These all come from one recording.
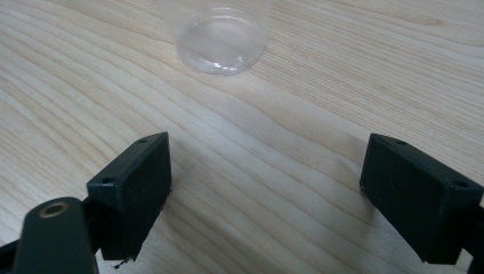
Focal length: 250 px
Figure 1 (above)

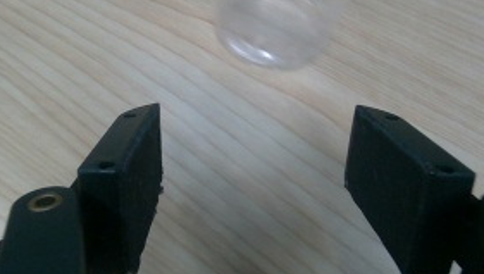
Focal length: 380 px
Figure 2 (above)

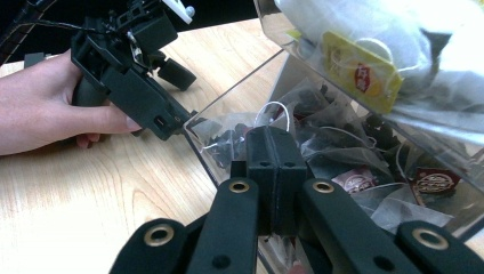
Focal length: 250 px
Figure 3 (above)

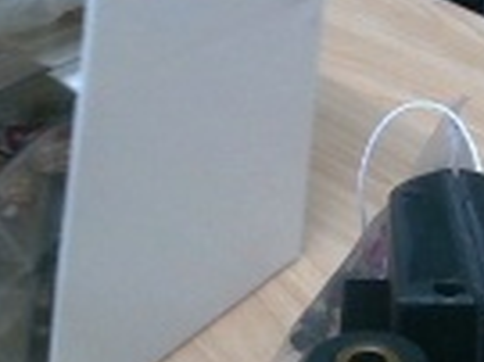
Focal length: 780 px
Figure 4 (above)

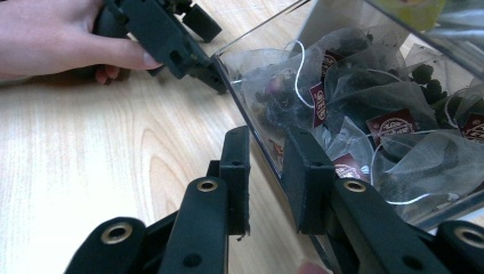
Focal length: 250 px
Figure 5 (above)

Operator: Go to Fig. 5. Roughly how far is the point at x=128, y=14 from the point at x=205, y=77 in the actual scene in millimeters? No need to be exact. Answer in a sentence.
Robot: A string stretched from the point at x=128, y=14 to the point at x=205, y=77 would measure 71mm.
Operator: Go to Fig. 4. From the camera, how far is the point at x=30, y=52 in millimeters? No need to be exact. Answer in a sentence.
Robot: The point at x=30, y=52 has a depth from the camera of 203mm.
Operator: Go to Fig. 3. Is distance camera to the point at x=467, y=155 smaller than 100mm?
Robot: yes
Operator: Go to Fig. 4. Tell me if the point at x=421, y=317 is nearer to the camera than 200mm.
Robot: yes
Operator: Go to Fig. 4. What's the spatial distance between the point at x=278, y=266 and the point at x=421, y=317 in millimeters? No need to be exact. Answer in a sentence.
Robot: The direct distance between the point at x=278, y=266 and the point at x=421, y=317 works out to 249mm.
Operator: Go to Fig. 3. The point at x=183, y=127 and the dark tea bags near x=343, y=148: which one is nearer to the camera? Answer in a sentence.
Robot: For the point at x=183, y=127 versus the dark tea bags near x=343, y=148, closer to the camera is the dark tea bags near x=343, y=148.
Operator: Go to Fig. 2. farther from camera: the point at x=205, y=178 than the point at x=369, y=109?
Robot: yes
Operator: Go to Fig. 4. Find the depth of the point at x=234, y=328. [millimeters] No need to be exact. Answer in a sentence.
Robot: The photo places the point at x=234, y=328 at a depth of 310mm.
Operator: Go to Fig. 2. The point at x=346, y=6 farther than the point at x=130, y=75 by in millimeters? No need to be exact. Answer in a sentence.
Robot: Compared with the point at x=130, y=75, the point at x=346, y=6 is farther from the lens by 26mm.
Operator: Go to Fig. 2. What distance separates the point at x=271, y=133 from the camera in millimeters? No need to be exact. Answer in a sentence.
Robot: Along the camera's viewing axis, the point at x=271, y=133 is 136mm out.
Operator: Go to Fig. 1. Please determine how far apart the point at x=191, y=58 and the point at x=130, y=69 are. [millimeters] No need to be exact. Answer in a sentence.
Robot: The segment joining the point at x=191, y=58 and the point at x=130, y=69 has a length of 33mm.
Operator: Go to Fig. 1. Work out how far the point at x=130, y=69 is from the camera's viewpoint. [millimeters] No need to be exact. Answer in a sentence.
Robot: The photo places the point at x=130, y=69 at a depth of 130mm.
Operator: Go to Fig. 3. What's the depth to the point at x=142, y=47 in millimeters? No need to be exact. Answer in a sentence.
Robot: Judging by eye, the point at x=142, y=47 is 185mm from the camera.
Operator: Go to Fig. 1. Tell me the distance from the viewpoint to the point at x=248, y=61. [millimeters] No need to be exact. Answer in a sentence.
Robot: From where the picture was taken, the point at x=248, y=61 is about 131mm away.
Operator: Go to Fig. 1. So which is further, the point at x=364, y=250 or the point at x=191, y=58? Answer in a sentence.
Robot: From the camera's viewpoint, the farther of the point at x=364, y=250 and the point at x=191, y=58 is the point at x=191, y=58.
